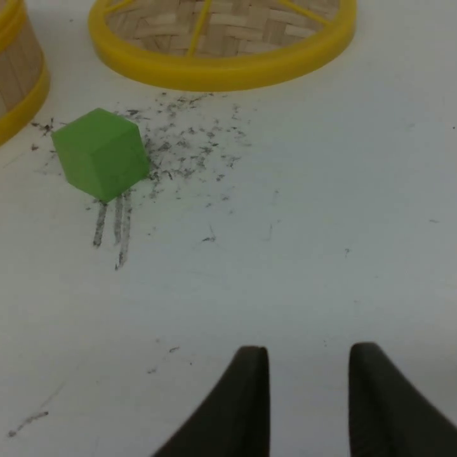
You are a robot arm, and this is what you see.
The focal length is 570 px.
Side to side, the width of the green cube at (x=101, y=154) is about 51 millimeters.
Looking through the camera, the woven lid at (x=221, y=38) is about 430 millimeters away.
